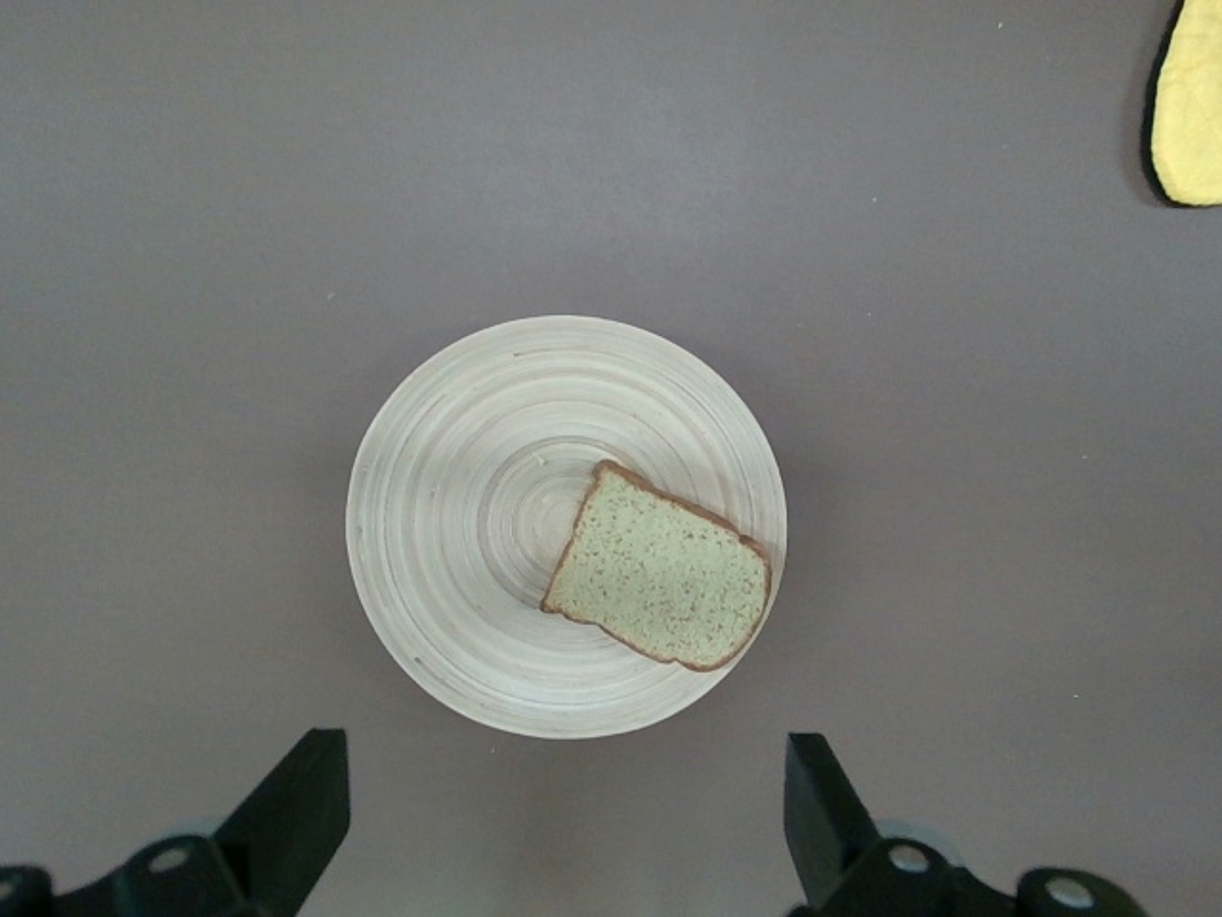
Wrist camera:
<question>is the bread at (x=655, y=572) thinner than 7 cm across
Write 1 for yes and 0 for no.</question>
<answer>0</answer>
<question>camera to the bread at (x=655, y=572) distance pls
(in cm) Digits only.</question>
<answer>50.7</answer>
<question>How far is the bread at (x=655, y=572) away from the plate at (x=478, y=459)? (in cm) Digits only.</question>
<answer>14.5</answer>
